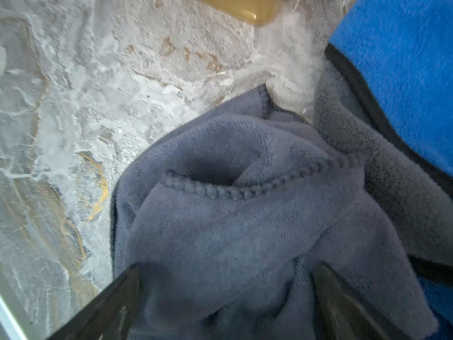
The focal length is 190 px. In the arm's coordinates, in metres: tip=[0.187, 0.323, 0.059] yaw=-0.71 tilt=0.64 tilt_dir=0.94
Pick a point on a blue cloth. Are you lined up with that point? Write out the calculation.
Blue cloth: pixel (425, 88)
Where the gripper would land if lowered vertically: (234, 252)
Gap right in the image ≈ 0.114 m
Gap up in the image ≈ 0.098 m
Image right, in the arm's axes = (cos(yaw), sin(yaw)) = (cos(-0.71), sin(-0.71)) = (0.758, -0.652)
Image up, in the arm's axes = (-sin(yaw), cos(yaw)) = (0.652, 0.758)
Move = gap right * image right + gap up * image up = 0.114 * (0.758, -0.652) + 0.098 * (0.652, 0.758) = (0.150, 0.000) m
Target = tip + move = (0.187, 0.323) + (0.150, 0.000) = (0.337, 0.323) m
Length of the move = sqrt(0.150^2 + 0.000^2) = 0.150 m
Lined up (within 0.02 m)? 0.150 >= 0.02, so no
